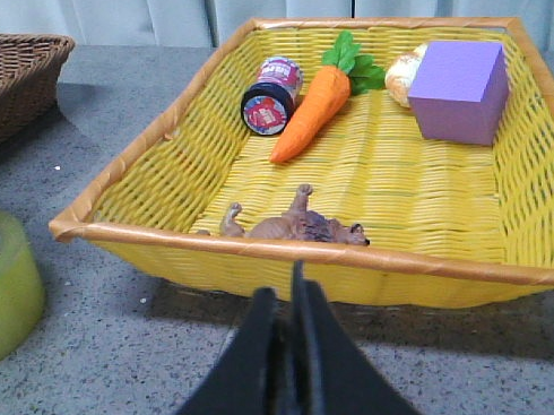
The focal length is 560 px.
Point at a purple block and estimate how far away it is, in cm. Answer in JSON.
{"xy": [458, 92], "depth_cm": 43.7}
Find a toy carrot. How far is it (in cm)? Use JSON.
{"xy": [347, 75], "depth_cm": 56.4}
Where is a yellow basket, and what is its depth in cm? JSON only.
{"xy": [474, 225], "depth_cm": 38.6}
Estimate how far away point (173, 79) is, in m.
0.685
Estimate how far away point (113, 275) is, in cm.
37.9
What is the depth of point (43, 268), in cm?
39.0
